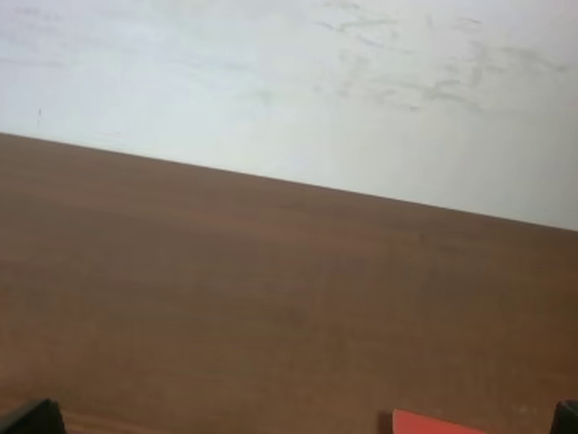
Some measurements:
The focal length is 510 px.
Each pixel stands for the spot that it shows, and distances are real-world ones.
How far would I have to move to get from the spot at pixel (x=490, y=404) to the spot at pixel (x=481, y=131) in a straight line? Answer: About 35.9 centimeters
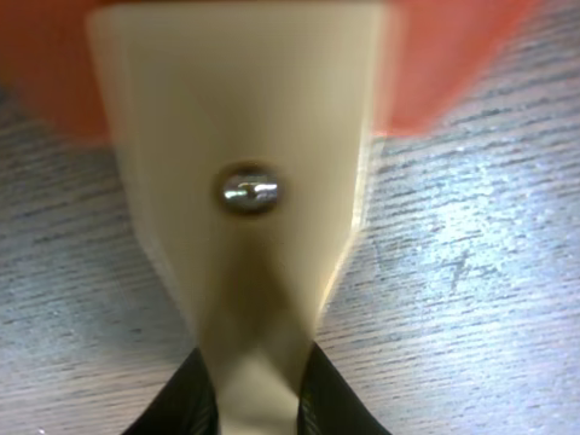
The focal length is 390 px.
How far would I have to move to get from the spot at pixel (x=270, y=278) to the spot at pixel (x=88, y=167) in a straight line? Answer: About 3.8 centimeters
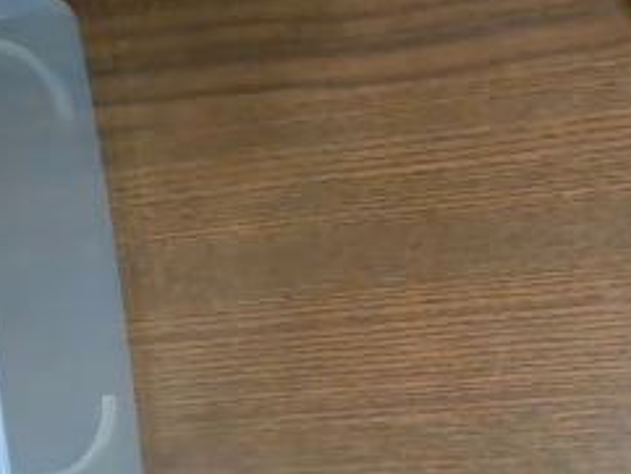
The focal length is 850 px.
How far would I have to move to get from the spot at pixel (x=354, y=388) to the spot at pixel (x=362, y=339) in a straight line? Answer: About 1.6 centimeters
